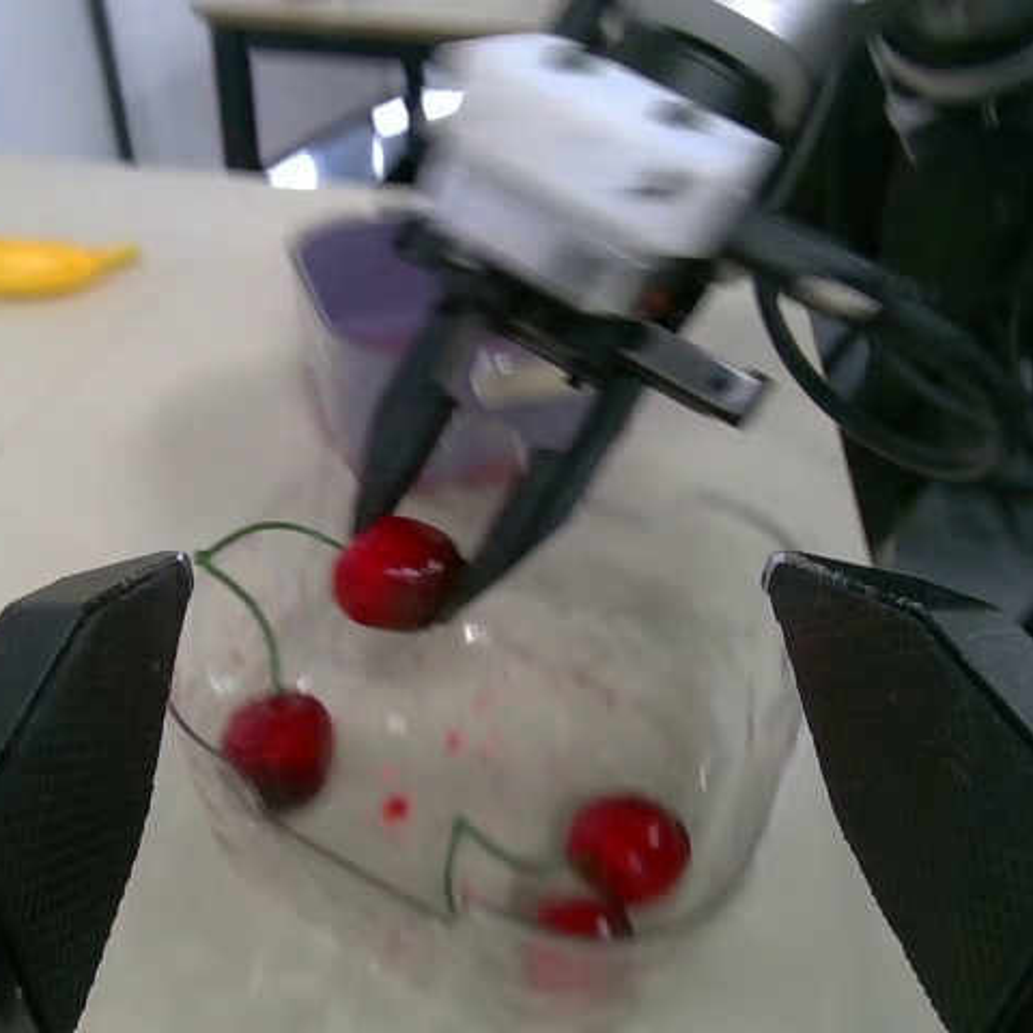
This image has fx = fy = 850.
Is the glossy red cherry @ <627, 844> narrow enough to fit between gripper fingers that open to 5cm?
=> Yes.
Within the camera frame, is the bowl @ <618, 668> situated up or down from the glossy red cherry @ <627, 844>?
=> up
